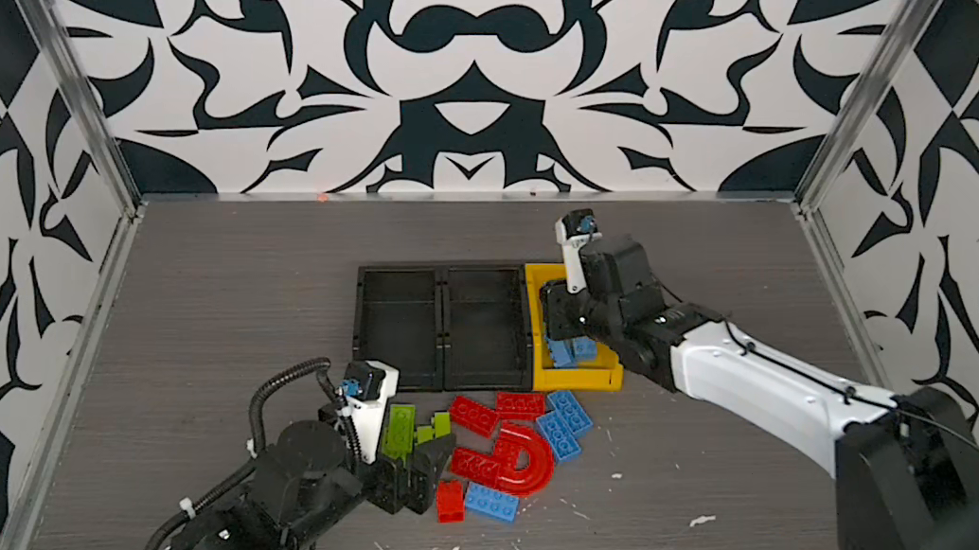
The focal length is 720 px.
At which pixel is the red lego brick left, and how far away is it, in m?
(466, 413), 0.957 m
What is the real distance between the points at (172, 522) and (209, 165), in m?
0.76
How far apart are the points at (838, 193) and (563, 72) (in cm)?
54.0
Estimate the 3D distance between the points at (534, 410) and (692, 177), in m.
0.56
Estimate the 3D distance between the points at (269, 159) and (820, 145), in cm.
93.5
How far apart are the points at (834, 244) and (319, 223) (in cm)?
89.1
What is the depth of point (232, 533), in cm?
59.6
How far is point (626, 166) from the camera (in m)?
1.25
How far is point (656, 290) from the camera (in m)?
0.72
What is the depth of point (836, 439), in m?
0.48
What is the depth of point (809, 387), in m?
0.54
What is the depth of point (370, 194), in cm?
128.5
